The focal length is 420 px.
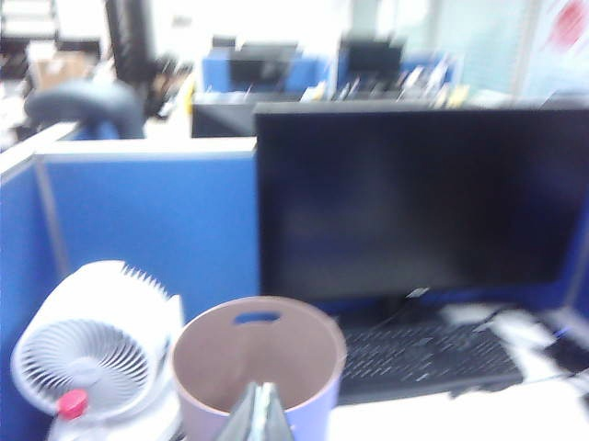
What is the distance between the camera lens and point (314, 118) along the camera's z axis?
61.8 centimetres

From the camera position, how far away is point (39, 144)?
752 millimetres

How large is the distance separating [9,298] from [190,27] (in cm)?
424.4

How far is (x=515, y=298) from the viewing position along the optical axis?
1.051 metres

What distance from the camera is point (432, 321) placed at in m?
0.935

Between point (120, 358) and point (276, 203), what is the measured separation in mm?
323

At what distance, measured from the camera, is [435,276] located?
2.621ft

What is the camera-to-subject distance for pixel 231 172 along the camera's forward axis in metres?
0.785

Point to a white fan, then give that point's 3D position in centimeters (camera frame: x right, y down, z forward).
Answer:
(92, 354), at (-29.8, 18.8, 59.6)

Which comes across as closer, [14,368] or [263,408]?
[263,408]

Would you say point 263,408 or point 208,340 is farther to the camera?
point 208,340

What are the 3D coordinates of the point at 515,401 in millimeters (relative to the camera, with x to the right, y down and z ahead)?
(381, 321, 750)

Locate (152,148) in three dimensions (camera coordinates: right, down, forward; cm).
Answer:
(-27.6, -13.5, 77.0)

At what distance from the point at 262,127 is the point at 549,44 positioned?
2.960 metres

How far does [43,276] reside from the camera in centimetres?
73.6

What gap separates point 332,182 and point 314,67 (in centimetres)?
221.0

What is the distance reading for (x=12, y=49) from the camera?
13.762 feet

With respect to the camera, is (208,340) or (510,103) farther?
(510,103)
